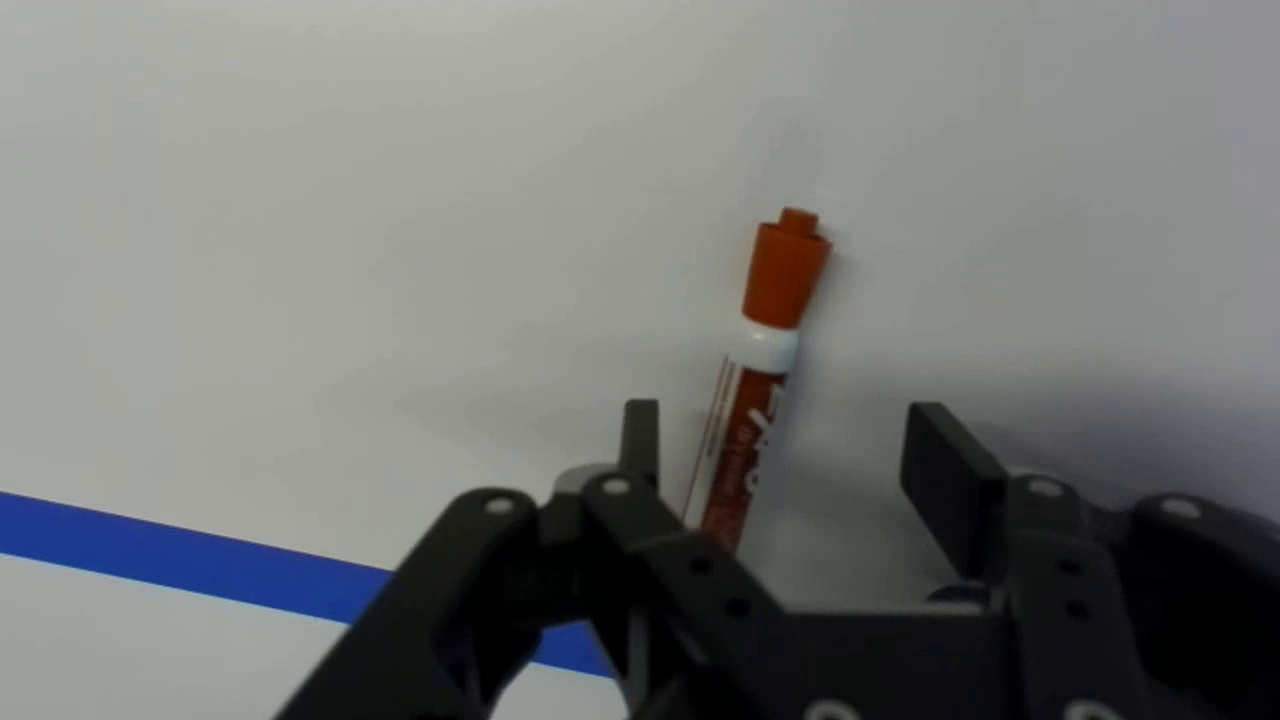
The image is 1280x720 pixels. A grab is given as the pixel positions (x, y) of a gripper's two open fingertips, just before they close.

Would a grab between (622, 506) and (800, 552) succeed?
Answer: No

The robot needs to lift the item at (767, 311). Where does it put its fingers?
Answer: [[657, 358], [850, 403]]

